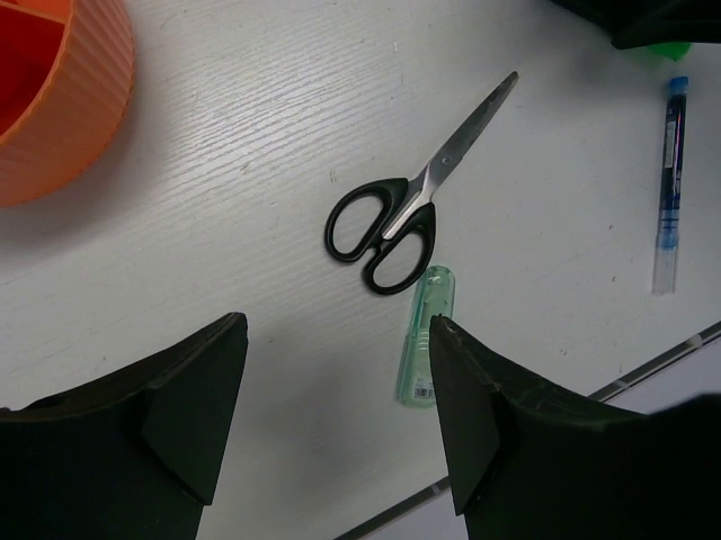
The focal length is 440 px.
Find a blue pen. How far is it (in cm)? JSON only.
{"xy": [667, 241], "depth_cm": 29.4}
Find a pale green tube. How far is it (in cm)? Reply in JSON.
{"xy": [434, 293], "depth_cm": 26.2}
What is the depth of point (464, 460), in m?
0.101
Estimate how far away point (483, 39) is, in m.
0.261
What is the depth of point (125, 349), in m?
0.239
